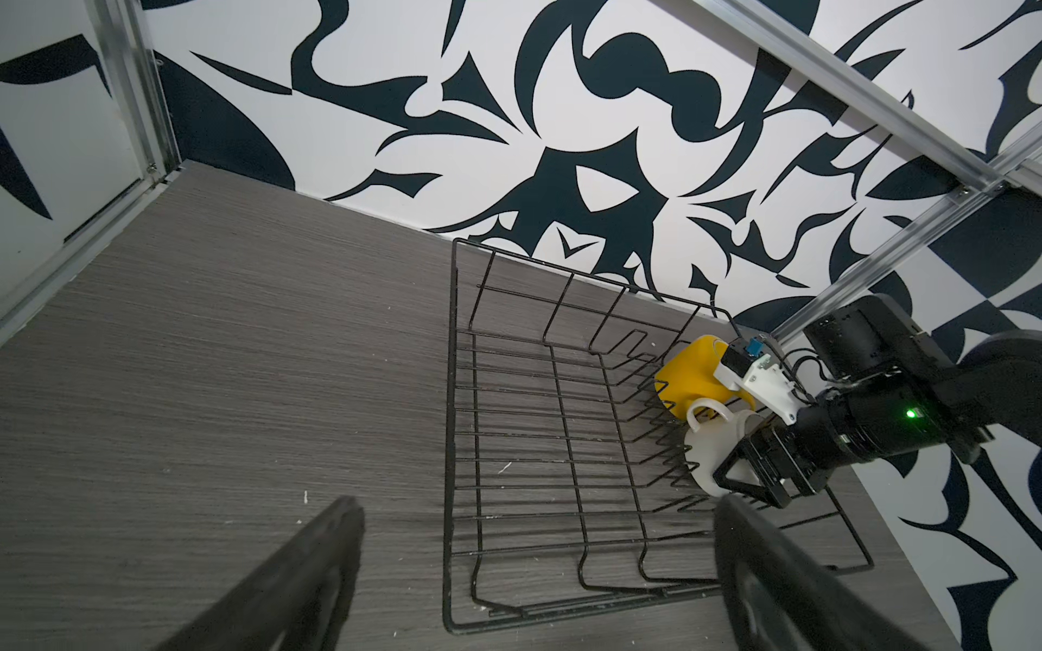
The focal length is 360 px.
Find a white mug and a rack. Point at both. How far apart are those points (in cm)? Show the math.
White mug: at (714, 437), depth ~ 44.1 cm
Rack: at (580, 509), depth ~ 40.2 cm
Difference across the image ~ 17.8 cm
Depth difference = 44.1 - 40.2 = 3.9 cm
Total distance = sqrt(difference across the image**2 + depth difference**2) = sqrt(17.8**2 + 3.9**2) = 18.2 cm
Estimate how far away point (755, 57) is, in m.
0.482
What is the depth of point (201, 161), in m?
0.511
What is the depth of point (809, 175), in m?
0.610
